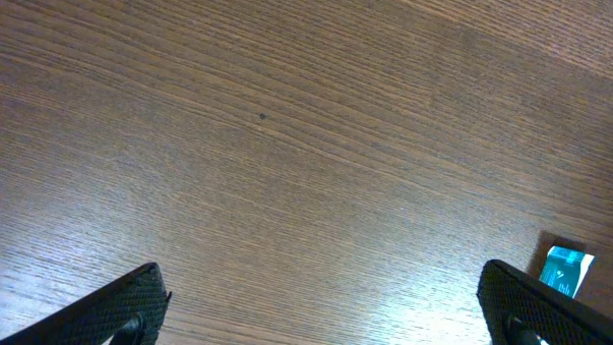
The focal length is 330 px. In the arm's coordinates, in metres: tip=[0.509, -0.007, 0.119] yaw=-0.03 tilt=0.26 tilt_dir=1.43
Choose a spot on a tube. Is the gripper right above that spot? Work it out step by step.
Tube: pixel (564, 269)
Going straight down, the gripper lands at: (319, 176)
Offset right in the picture ≈ 0.173 m
Offset up in the picture ≈ -0.065 m
Picture right, in the arm's axes = (cos(yaw), sin(yaw)) = (cos(-0.03), sin(-0.03)) = (1.000, -0.030)
Picture up, in the arm's axes = (-sin(yaw), cos(yaw)) = (0.030, 1.000)
Move = offset right × picture right + offset up × picture up = 0.173 × (1.000, -0.030) + (-0.065) × (0.030, 1.000) = (0.171, -0.070) m
Goal = tip + move = (0.509, -0.007) + (0.171, -0.070) = (0.680, -0.077) m
Length of the move = √(0.171² + (-0.070)²) = 0.185 m
Lined up (within 0.02 m)? 0.185 ≥ 0.02, so no
